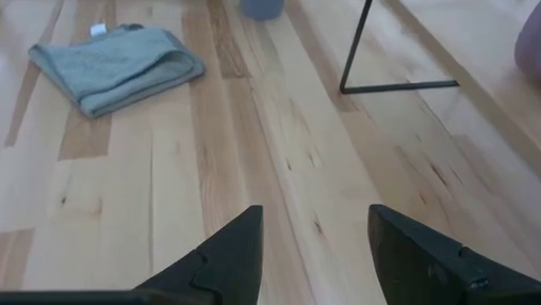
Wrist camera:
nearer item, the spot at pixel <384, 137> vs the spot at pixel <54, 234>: The spot at pixel <54, 234>.
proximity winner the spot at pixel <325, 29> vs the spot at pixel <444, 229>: The spot at pixel <444, 229>.
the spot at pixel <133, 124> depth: 0.392 m.
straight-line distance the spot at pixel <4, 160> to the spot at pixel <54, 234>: 0.109 m.
